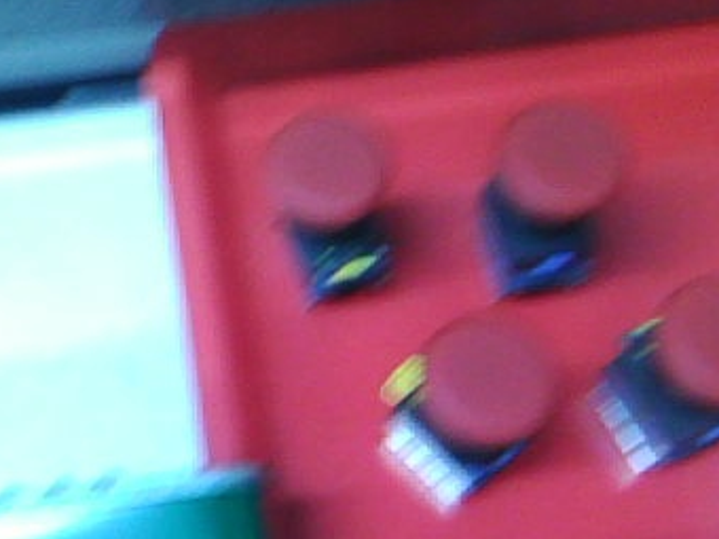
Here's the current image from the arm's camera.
(1) If the red button located at x=491, y=375 were pushed to the left in the image, would it end up nearer the photo's centre?
Solution: Yes
(2) If only the left half of the picture were kept, would the red button located at x=491, y=375 be cropped out?
Solution: Yes
